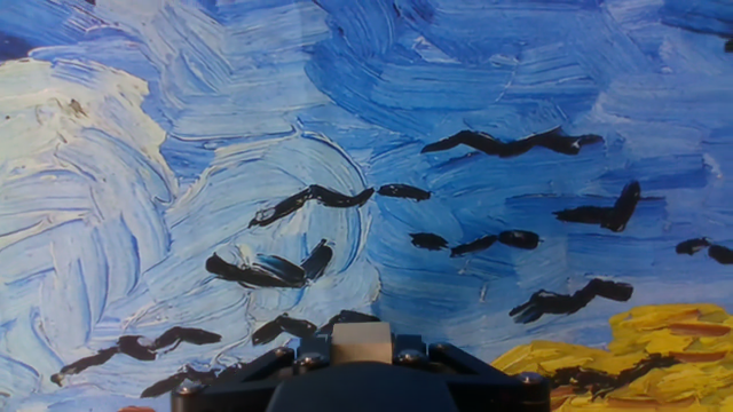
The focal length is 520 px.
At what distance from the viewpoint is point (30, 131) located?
11.12 inches

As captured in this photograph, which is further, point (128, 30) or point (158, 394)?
point (158, 394)

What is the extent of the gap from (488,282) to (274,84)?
0.162 meters

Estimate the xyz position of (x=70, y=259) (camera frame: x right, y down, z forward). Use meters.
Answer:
(-0.167, 0.032, 0.290)

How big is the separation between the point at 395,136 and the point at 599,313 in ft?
0.503

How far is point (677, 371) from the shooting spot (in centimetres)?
30.0

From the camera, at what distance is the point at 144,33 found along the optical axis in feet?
0.910

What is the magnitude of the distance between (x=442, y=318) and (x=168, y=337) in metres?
0.156

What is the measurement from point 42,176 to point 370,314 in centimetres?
19.6

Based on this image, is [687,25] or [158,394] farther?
[158,394]

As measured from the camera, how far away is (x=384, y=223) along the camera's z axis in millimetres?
289

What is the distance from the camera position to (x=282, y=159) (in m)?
0.285

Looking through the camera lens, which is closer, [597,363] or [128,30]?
[128,30]

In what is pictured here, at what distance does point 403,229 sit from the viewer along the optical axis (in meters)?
0.290

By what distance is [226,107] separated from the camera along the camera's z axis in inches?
11.08

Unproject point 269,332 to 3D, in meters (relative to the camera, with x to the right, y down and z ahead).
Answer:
(-0.057, 0.075, 0.296)

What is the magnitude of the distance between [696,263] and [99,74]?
346 mm

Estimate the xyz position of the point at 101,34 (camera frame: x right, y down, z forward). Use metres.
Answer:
(-0.143, -0.089, 0.277)

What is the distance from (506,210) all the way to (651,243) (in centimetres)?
8.3

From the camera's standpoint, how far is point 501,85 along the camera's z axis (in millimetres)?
281

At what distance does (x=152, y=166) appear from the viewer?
0.285m
